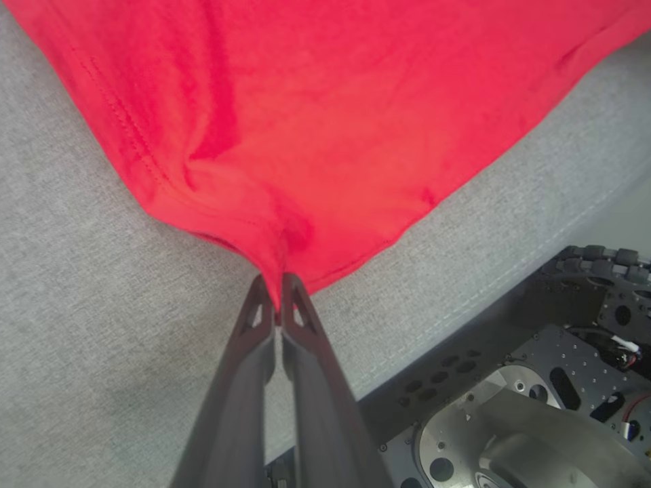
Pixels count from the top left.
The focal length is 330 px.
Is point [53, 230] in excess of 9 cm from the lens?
yes
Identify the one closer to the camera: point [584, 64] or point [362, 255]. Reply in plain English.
Point [362, 255], by the look of it.
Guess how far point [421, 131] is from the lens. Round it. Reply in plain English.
It's roughly 17 cm from the lens.
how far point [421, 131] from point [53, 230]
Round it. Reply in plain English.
Looks like 17 cm.
